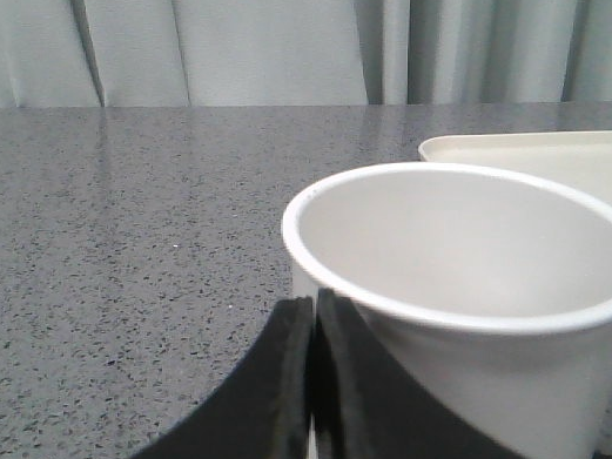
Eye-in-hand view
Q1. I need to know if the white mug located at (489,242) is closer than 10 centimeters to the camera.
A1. no

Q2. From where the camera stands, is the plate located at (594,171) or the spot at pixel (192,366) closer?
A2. the spot at pixel (192,366)

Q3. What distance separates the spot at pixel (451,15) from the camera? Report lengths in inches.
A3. approximately 21.9 inches

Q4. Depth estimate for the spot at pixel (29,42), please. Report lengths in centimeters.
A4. approximately 53.6 centimeters

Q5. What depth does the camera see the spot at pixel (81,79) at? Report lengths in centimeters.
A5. approximately 56.1 centimeters

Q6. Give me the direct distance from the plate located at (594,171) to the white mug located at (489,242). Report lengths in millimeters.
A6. approximately 277 millimeters

